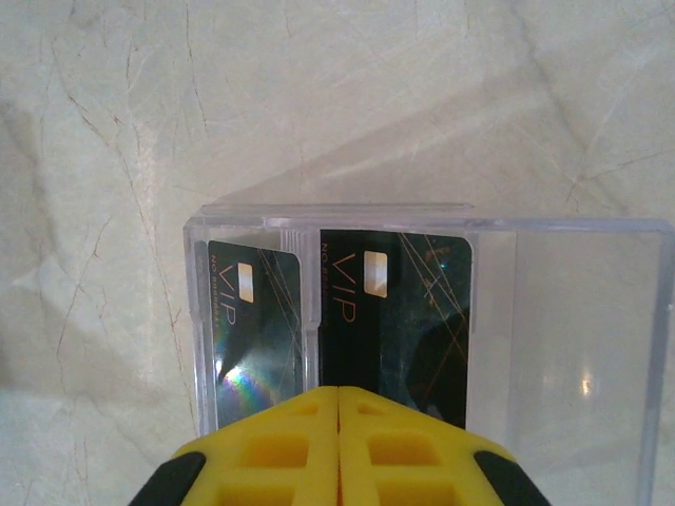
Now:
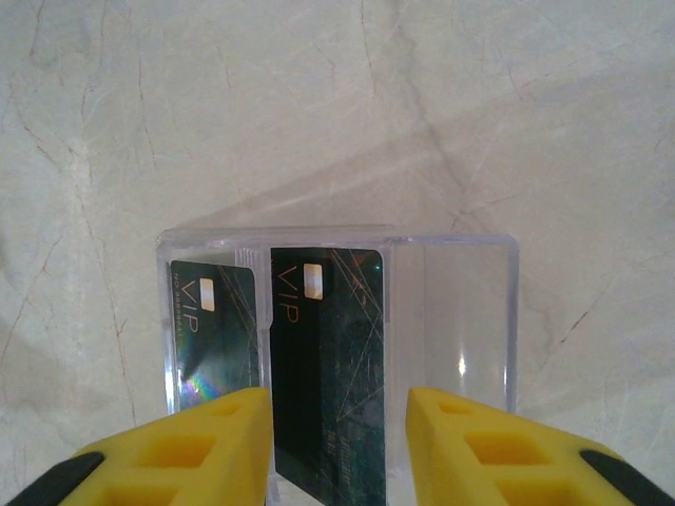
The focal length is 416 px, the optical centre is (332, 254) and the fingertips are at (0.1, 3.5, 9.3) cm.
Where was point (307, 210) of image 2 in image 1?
[383, 179]
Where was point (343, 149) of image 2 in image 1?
[428, 103]
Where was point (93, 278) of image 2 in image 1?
[144, 263]
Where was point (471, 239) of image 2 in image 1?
[605, 225]
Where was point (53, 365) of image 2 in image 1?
[108, 356]
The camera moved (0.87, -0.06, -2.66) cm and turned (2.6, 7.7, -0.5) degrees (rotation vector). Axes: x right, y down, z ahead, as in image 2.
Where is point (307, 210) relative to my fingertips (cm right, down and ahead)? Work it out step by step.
Same point in image 1: (383, 179)
Lens distortion: small
Without the rotation = (383, 179) rotated by (-2.6, -7.7, 0.5) degrees = (327, 199)
Disparity in x = 327 - 307 = 20 px
Pixels from centre = 327 - 332 = -5 px
Depth = (focal length × move right - pixels from centre × move ahead) / disparity = (416 × 0.87 - (-5) × (-2.66)) / 20 = (361.92 - 13.3) / 20 = 348.62 / 20 = 17.4 cm
Right of the camera = (x - centre x) × depth / focal length = (307 - 332) × 17.4 / 416 = -1.0 cm
Down from the camera = (y - centre y) × depth / focal length = (210 - 254) × 17.4 / 416 = -1.8 cm
Offset = (right, down, depth) - fingertips = (-1.0, -1.8, 17.4) - (0.1, 3.5, 9.3) = (-1.1, -5.3, 8.1) cm
Would the fingertips close on that exact spot? no
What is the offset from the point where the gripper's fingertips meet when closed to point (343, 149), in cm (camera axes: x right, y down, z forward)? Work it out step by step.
Same point in image 1: (428, 103)
Lens distortion: small
Without the rotation = (428, 103) rotated by (-2.6, -7.7, 0.5) degrees = (371, 128)
Disparity in x = 371 - 343 = 28 px
Pixels from centre = 371 - 332 = 39 px
Depth = (focal length × move right - pixels from centre × move ahead) / disparity = (416 × 0.87 - 39 × (-2.66)) / 28 = (361.92 - (-103.74)) / 28 = 465.66 / 28 = 16.6 cm
Right of the camera = (x - centre x) × depth / focal length = (343 - 332) × 16.6 / 416 = 0.4 cm
Down from the camera = (y - centre y) × depth / focal length = (149 - 254) × 16.6 / 416 = -4.2 cm
Offset = (right, down, depth) - fingertips = (0.4, -4.2, 16.6) - (0.1, 3.5, 9.3) = (0.3, -7.7, 7.3) cm
Would the fingertips close on that exact spot? no
